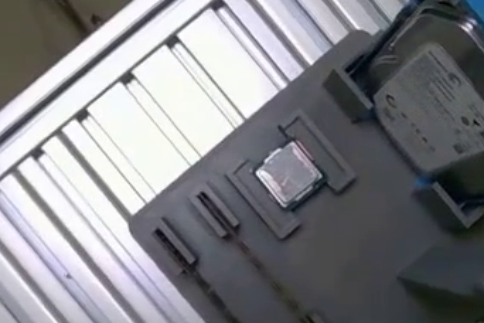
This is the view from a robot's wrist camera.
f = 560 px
<question>How wide does the hand have to open to take the small square chip?</question>
<answer>about 3.4 cm</answer>
<question>What depth would a depth sensor at the camera report for the small square chip?</question>
<answer>about 35.7 cm</answer>
